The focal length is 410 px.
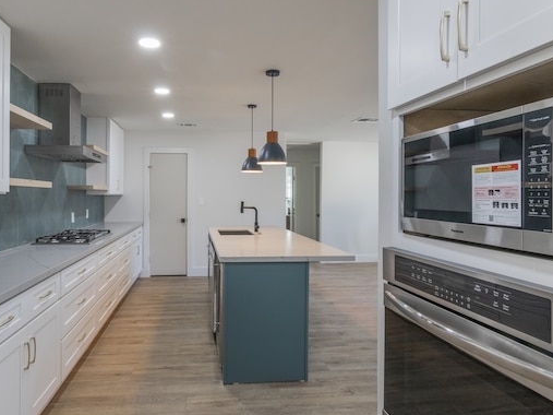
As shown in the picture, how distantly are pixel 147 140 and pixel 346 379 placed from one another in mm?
5011

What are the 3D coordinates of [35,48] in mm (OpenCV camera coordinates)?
(-1726, -1136, 2919)

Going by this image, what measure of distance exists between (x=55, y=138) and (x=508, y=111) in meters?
3.86

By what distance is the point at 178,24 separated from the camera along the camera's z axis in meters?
2.55

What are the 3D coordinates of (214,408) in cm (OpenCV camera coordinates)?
(-38, 123, 248)

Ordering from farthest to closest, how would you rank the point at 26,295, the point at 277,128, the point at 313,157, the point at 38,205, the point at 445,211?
the point at 313,157 > the point at 277,128 > the point at 38,205 > the point at 26,295 > the point at 445,211

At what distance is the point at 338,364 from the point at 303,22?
2462 millimetres

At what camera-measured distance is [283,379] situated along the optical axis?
9.32 feet

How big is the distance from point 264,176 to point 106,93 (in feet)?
10.2

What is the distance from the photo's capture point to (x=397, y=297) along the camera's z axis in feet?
4.02

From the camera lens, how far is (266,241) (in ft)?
12.2

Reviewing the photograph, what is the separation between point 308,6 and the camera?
2.33 meters

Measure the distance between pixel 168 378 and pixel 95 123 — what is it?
3679 millimetres

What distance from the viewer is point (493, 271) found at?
34.0 inches

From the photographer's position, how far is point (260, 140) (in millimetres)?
6804

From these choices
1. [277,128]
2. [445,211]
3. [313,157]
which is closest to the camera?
[445,211]

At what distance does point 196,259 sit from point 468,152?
19.8 ft

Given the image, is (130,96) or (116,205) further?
(116,205)

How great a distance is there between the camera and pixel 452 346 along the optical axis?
964 millimetres

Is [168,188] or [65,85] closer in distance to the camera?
[65,85]

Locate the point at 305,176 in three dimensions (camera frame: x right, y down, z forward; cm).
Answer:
(66, -70, 925)

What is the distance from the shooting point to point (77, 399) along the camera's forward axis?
259 centimetres

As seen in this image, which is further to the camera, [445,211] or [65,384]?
[65,384]
